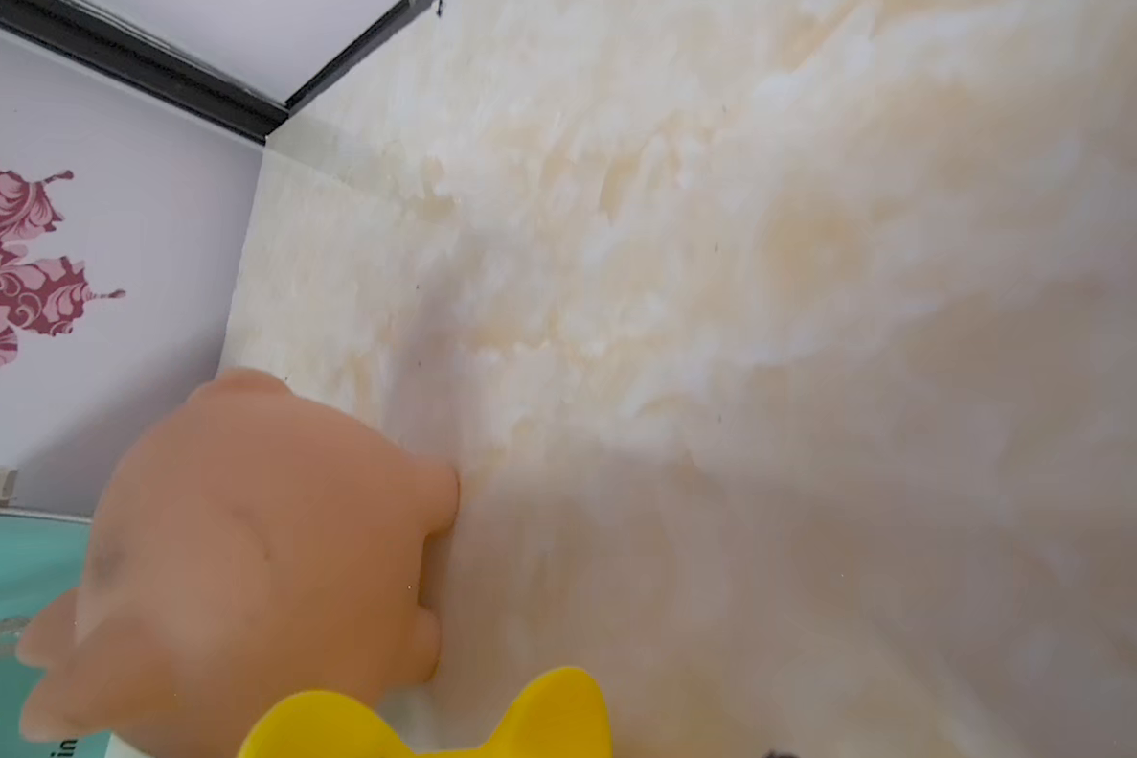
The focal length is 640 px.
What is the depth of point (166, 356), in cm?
57.4
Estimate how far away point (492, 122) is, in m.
0.272
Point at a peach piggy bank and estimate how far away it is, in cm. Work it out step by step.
Location: (258, 568)
Endpoints: (92, 529), (409, 686)
Apparent size = √((409 − 92)² + (686 − 529)²) = 354 px
True size ≈ 10.4 cm
Distance = focal length × true size / apparent size = 640 × 10.4 / 354 = 18.8 cm
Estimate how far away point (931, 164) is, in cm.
13.2
